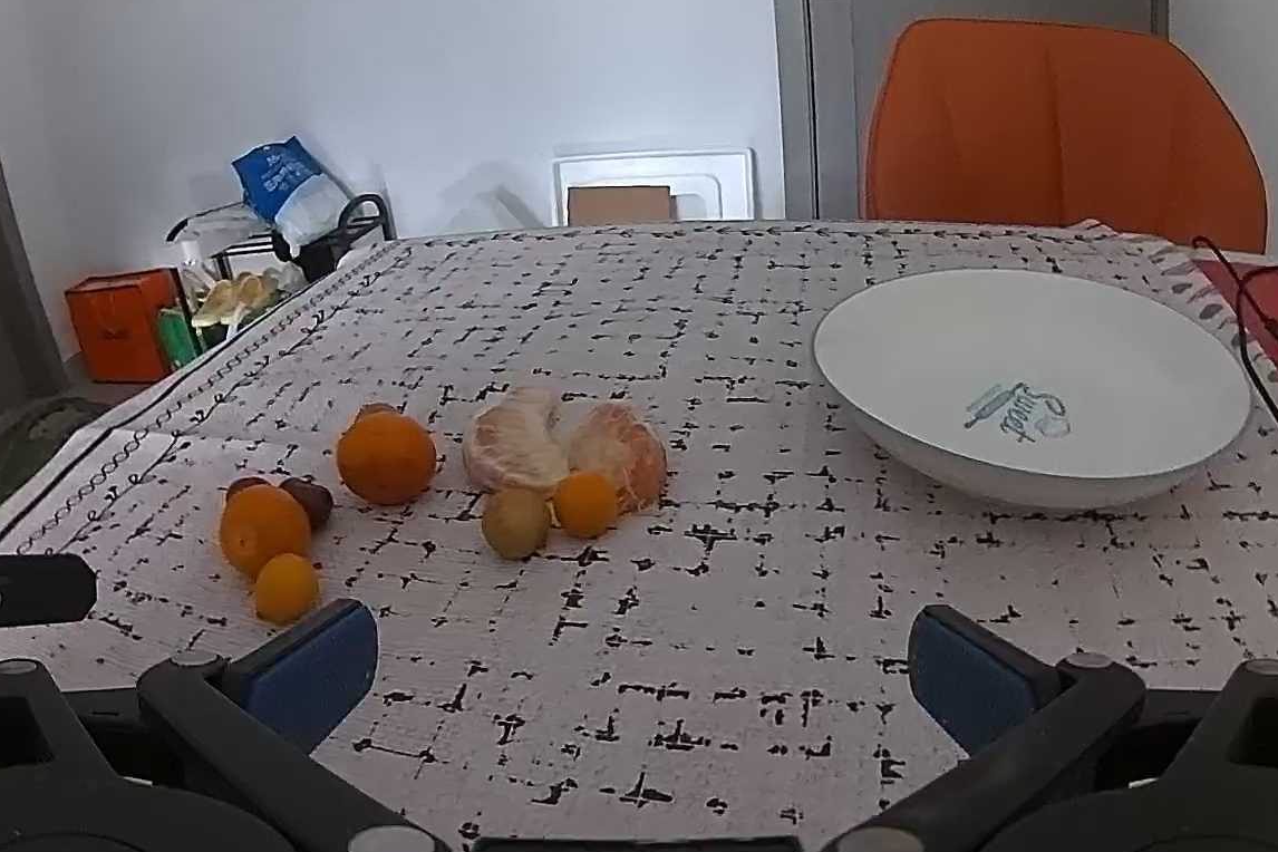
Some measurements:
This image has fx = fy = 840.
Question: Width of the small orange fruit at (587, 506) please.
Answer: I'd put it at 2.6 cm.

Question: When you look at this picture and think about how far things are from the camera, which would you say is nearer, the small orange fruit at (587, 506) or the round white ceramic plate at (1033, 390)?
Answer: The small orange fruit sits closer.

